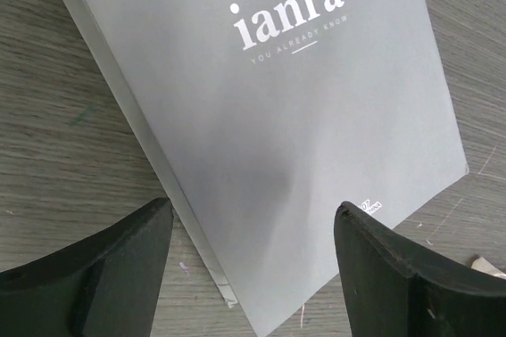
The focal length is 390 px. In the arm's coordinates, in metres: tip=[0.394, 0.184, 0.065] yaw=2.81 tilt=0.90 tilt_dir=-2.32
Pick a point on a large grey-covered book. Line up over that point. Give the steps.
Large grey-covered book: pixel (261, 43)
Where the gripper would land: (241, 204)
Error right in the image ~ 0.008 m
Error up in the image ~ 0.065 m
Image right, in the arm's axes = (cos(yaw), sin(yaw)) = (cos(2.81), sin(2.81)) = (-0.946, 0.326)
Image up, in the arm's axes = (-sin(yaw), cos(yaw)) = (-0.326, -0.946)
Move = error right * image right + error up * image up = 0.008 * (-0.946, 0.326) + 0.065 * (-0.326, -0.946) = (-0.029, -0.059) m
Target = tip + move = (0.394, 0.184) + (-0.029, -0.059) = (0.365, 0.125) m
Length of the move = sqrt((-0.029)**2 + (-0.059)**2) = 0.066 m
Lined up to begin with (within 0.02 m)? 0.066 >= 0.02, so no
